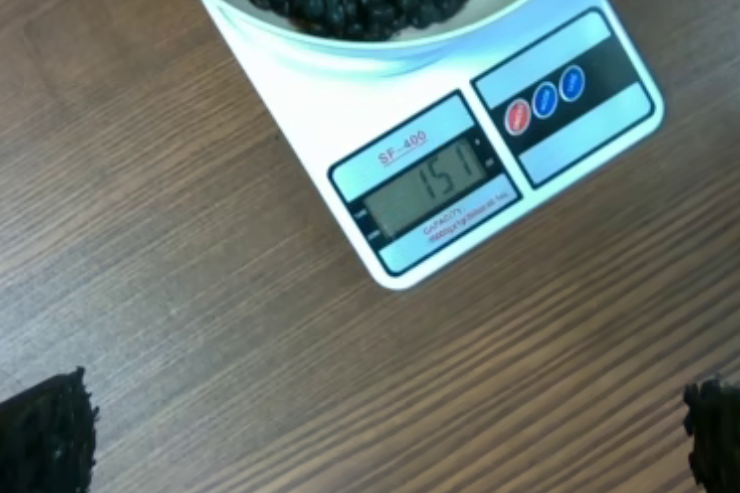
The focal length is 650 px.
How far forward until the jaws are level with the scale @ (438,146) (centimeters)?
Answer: 18.7 centimeters
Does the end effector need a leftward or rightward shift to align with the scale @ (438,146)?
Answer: right
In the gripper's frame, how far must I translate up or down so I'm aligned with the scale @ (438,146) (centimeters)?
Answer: 3.5 centimeters down
